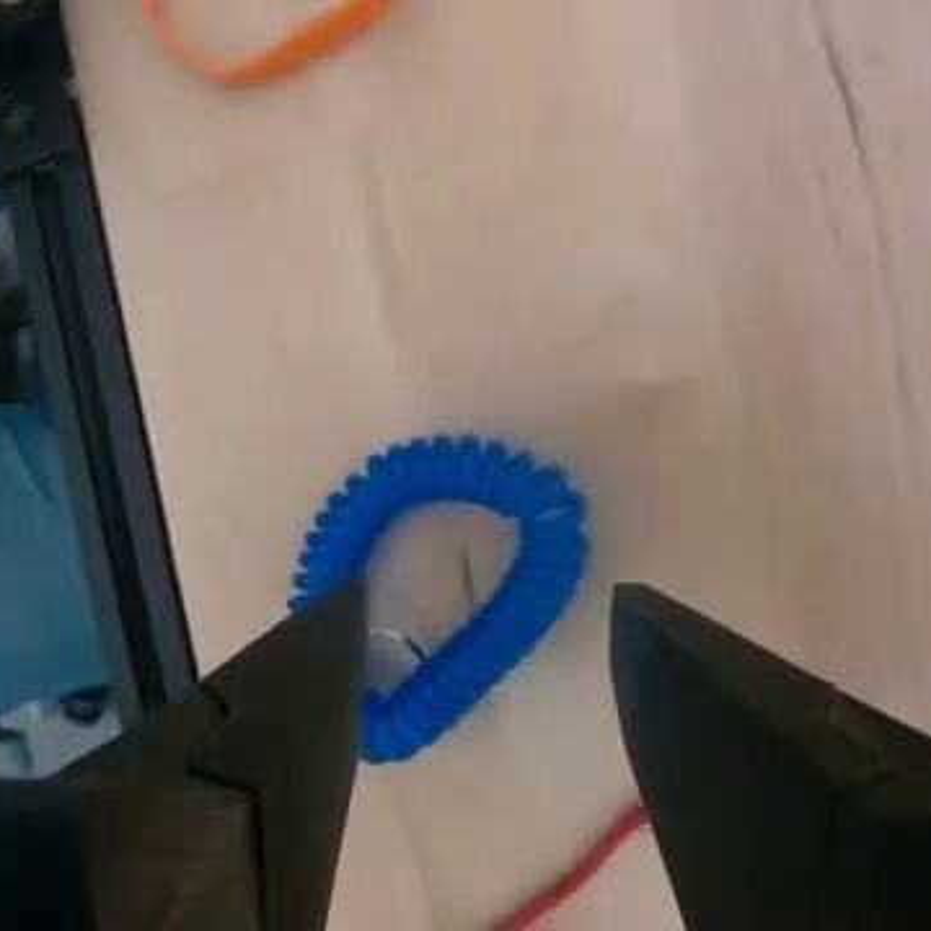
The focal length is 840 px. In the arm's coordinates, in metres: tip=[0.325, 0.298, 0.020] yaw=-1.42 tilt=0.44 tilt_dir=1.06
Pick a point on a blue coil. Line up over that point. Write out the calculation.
Blue coil: at (469, 469)
Going straight down, the gripper lands at: (542, 580)
Offset right in the picture ≈ -0.012 m
Offset up in the picture ≈ 0.017 m
Picture right, in the arm's axes = (cos(yaw), sin(yaw)) = (cos(-1.42), sin(-1.42)) = (0.150, -0.989)
Picture up, in the arm's axes = (-sin(yaw), cos(yaw)) = (0.989, 0.150)
Move = offset right × picture right + offset up × picture up = -0.012 × (0.150, -0.989) + 0.017 × (0.989, 0.150) = (0.015, 0.014) m
Target = tip + move = (0.325, 0.298) + (0.015, 0.014) = (0.340, 0.312) m
Length of the move = √(0.015² + 0.014²) = 0.021 m
Lined up already (within 0.02 m)? 0.021 ≥ 0.02, so no
